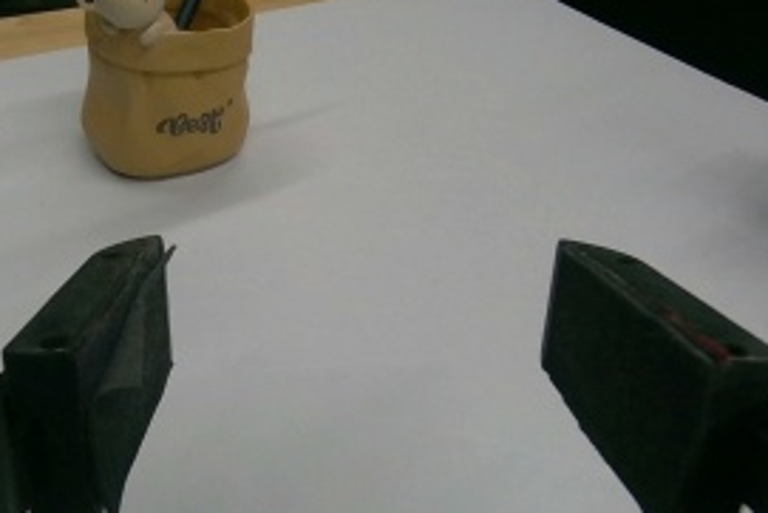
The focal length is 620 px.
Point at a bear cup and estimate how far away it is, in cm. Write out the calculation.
Pixel: (165, 92)
Edges: (90, 76), (245, 81)
Span in the image = √((245 − 90)² + (81 − 76)²) = 155 px
True span ≈ 7.3 cm
Distance = focal length × true span / span in the image = 620 × 7.3 / 155 = 29.2 cm
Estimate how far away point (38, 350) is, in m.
0.068
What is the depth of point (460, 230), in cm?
32.3
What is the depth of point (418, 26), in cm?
51.1
